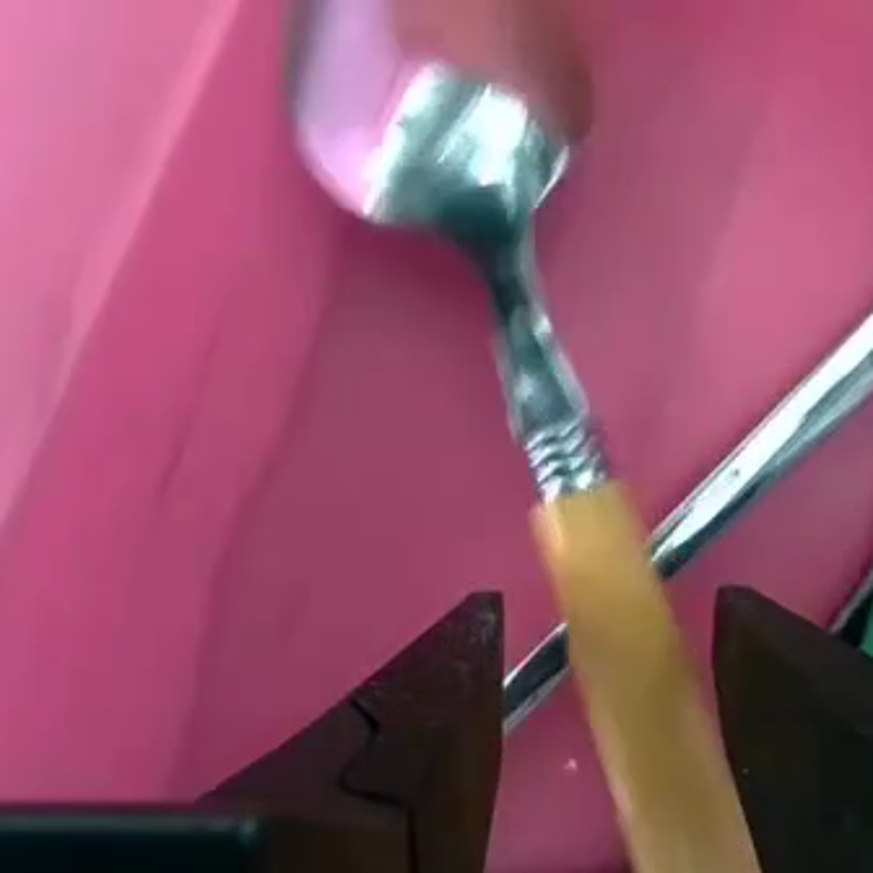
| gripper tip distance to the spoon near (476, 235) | 2.1 in |
